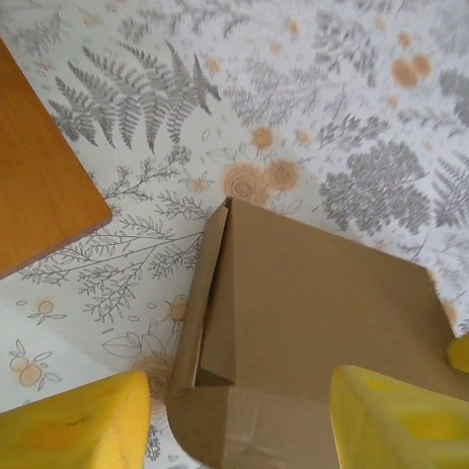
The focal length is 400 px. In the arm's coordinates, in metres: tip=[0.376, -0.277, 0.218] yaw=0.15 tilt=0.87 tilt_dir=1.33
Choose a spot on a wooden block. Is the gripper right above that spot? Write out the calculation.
Wooden block: at (1, 192)
Where the gripper would land: (119, 385)
Error right in the image ≈ -0.086 m
Error up in the image ≈ 0.115 m
Image right, in the arm's axes = (cos(yaw), sin(yaw)) = (cos(0.15), sin(0.15)) = (0.989, 0.149)
Image up, in the arm's axes = (-sin(yaw), cos(yaw)) = (-0.149, 0.989)
Move = error right × image right + error up × image up = -0.086 × (0.989, 0.149) + 0.115 × (-0.149, 0.989) = (-0.102, 0.101) m
Goal = tip + move = (0.376, -0.277) + (-0.102, 0.101) = (0.274, -0.176) m
Distance to move = √((-0.102)² + 0.101²) = 0.144 m
Lined up (within 0.02 m)? 0.144 ≥ 0.02, so no
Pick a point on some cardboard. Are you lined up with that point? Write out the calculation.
Cardboard: at (294, 301)
Where the gripper would land: (119, 385)
Error right in the image ≈ 0.090 m
Error up in the image ≈ 0.048 m
Image right, in the arm's axes = (cos(yaw), sin(yaw)) = (cos(0.15), sin(0.15)) = (0.989, 0.149)
Image up, in the arm's axes = (-sin(yaw), cos(yaw)) = (-0.149, 0.989)
Move = error right × image right + error up × image up = 0.090 × (0.989, 0.149) + 0.048 × (-0.149, 0.989) = (0.082, 0.061) m
Goal = tip + move = (0.376, -0.277) + (0.082, 0.061) = (0.458, -0.216) m
Distance to move = √(0.082² + 0.061²) = 0.102 m
Lined up (within 0.02 m)? 0.102 ≥ 0.02, so no
